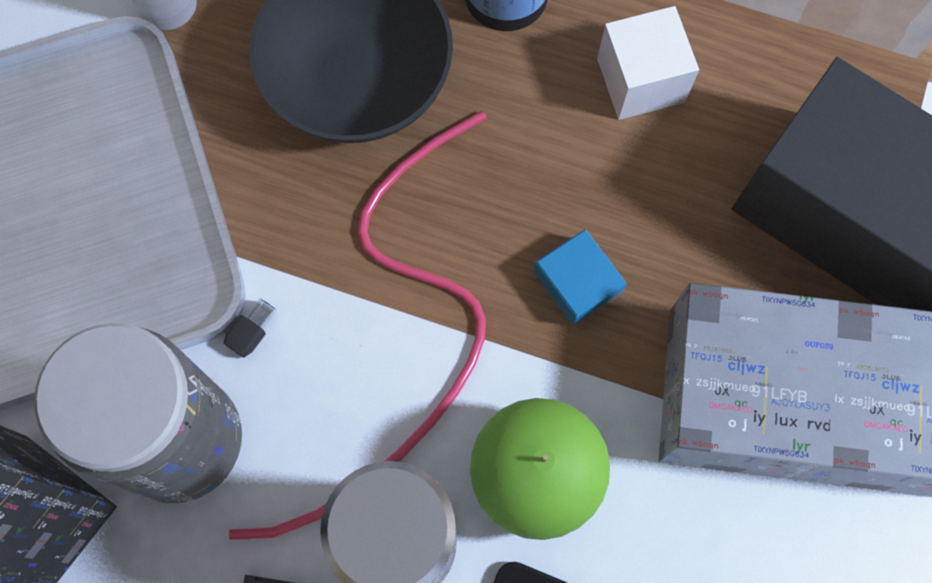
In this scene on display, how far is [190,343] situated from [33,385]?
0.311 ft

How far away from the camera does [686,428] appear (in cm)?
62.1

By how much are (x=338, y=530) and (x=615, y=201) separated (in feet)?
0.96

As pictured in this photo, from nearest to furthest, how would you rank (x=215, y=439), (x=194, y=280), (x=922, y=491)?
(x=215, y=439)
(x=922, y=491)
(x=194, y=280)

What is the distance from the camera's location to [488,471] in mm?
615

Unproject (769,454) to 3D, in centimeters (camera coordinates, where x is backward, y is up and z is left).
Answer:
(-61.7, -8.9, -16.5)

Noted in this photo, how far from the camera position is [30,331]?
695 millimetres

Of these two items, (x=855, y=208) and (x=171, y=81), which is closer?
(x=855, y=208)

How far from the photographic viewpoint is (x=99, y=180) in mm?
723

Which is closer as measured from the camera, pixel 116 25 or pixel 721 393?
pixel 721 393

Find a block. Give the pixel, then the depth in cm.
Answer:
[646,63], 70.0 cm

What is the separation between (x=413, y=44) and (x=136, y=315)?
24.9cm

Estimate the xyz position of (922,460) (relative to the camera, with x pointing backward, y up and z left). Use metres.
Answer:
(-0.616, -0.092, -0.249)

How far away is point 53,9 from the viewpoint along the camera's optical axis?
2.495 feet

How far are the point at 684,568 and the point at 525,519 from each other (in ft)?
0.38

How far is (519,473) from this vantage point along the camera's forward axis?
0.61m

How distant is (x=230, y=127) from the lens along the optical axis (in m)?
0.74

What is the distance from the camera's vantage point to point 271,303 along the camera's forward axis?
705 mm
